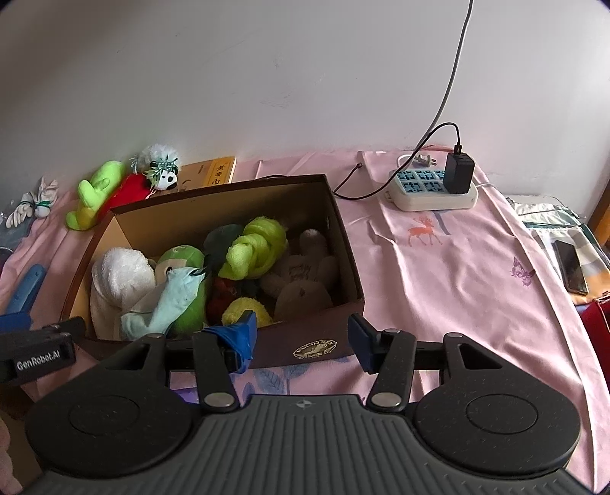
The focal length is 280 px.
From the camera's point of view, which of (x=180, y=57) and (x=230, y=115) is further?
(x=230, y=115)

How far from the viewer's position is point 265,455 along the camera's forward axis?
4.1cm

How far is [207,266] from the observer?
12.97 inches

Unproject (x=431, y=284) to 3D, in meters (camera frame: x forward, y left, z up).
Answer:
(0.359, -0.171, -0.049)

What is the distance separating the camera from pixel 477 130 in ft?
1.92

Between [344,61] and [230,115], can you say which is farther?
[230,115]

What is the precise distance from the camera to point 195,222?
383 mm

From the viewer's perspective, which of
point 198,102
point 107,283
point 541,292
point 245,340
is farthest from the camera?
point 198,102

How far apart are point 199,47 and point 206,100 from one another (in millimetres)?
120

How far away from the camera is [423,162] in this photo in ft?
1.83

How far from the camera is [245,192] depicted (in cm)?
36.5

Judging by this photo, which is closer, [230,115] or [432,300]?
[432,300]

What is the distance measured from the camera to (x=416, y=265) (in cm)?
38.3

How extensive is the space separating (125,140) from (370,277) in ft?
2.01

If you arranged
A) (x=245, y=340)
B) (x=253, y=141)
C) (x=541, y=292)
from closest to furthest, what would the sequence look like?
(x=245, y=340) < (x=541, y=292) < (x=253, y=141)

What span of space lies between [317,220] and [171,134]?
0.41m

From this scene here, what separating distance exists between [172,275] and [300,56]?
472 mm

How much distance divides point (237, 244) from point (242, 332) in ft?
0.73

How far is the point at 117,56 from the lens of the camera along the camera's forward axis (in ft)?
1.29

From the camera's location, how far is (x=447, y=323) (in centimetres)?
31.1

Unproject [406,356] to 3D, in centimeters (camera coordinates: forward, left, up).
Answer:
(7.5, -2.9, -3.1)

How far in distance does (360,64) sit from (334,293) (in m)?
0.46

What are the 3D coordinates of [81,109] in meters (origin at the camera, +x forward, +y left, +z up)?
(0.451, 0.531, 0.330)
